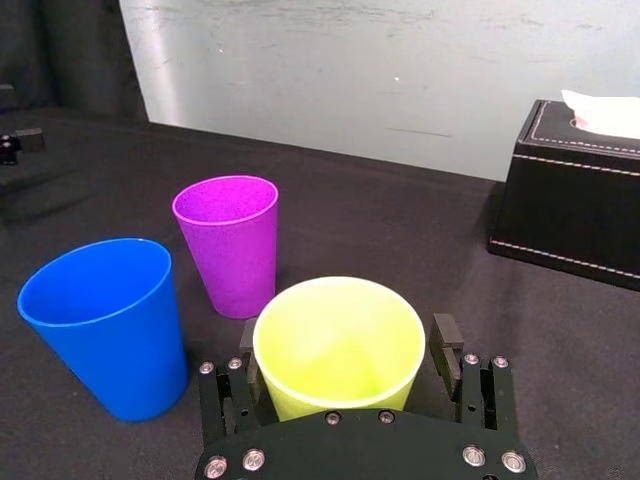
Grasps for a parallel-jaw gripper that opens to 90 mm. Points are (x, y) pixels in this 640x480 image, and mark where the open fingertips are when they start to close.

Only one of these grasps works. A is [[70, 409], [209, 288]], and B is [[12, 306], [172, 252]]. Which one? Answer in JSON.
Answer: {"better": "A", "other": "slips"}

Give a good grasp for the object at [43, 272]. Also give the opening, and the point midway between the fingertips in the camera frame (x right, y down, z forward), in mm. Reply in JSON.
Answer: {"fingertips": [[18, 366], [201, 288]], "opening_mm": 85, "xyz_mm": [-100, 38, 192]}

